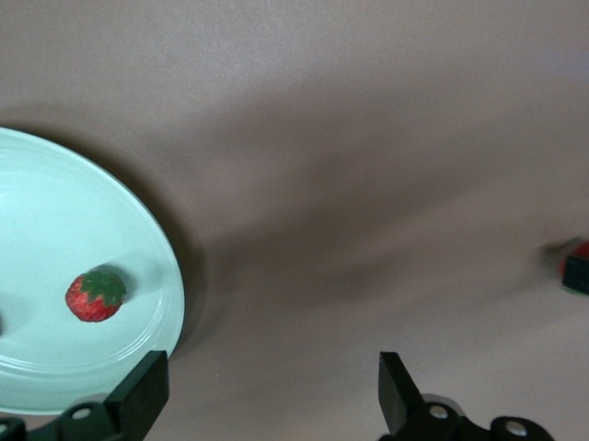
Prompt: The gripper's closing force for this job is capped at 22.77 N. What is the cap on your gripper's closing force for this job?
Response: 22.77 N

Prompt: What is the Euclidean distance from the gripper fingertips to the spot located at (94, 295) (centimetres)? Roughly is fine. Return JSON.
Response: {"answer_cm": 13}

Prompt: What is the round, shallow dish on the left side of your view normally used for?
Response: Serving or holding food

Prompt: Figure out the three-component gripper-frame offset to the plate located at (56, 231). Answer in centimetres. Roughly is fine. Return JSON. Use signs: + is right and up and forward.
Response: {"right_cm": -14, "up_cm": 5, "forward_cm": 6}

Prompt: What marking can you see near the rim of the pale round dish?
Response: It has thin raised rings running around it just inside the rim.

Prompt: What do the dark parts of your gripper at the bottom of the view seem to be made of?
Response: They look like black plastic or black-coated metal.

